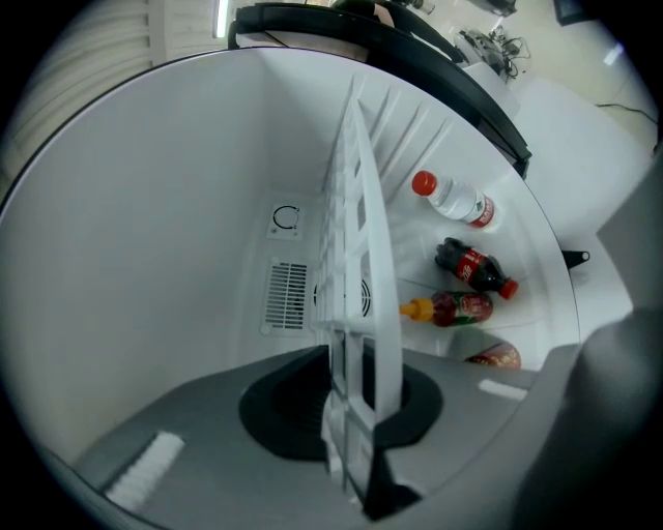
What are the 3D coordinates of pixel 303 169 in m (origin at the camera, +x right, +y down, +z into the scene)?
(-0.044, -0.132, 0.200)

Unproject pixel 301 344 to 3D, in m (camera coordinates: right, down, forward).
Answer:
(-0.036, 0.094, 0.164)

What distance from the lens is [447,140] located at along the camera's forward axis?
146mm

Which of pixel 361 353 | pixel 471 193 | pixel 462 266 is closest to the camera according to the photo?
pixel 361 353

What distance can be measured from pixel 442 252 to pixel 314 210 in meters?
0.247

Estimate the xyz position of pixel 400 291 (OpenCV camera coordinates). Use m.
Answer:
(0.097, 0.043, 0.215)

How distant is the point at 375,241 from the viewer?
0.067m

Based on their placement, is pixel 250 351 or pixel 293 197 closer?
pixel 250 351

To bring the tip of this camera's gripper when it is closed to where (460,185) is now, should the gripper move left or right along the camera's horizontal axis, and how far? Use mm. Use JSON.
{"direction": "right", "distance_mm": 166}

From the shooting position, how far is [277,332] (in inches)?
6.40

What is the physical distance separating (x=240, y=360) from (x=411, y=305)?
217mm

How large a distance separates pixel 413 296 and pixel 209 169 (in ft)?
0.903

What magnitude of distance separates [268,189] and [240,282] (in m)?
0.146

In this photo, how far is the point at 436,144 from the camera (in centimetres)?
15.4

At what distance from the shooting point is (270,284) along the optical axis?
7.14 inches

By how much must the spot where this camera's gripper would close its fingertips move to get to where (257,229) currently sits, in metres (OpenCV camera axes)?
(-0.113, -0.099, 0.089)

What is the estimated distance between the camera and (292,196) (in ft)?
0.778

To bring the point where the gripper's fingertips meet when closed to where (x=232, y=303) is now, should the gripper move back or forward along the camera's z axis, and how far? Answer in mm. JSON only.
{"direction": "forward", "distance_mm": 36}

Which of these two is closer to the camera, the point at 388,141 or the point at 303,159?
the point at 388,141

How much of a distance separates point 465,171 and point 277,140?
27.5 centimetres

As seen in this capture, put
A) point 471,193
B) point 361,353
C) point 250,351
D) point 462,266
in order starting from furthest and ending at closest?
point 462,266 → point 471,193 → point 250,351 → point 361,353

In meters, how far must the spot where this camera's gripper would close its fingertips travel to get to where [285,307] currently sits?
0.092

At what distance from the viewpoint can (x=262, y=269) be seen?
0.607 ft

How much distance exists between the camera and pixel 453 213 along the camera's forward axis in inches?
7.54

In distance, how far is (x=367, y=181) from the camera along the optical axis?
3.08 inches

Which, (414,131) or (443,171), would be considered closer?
(414,131)

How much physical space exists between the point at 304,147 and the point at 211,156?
0.123 metres
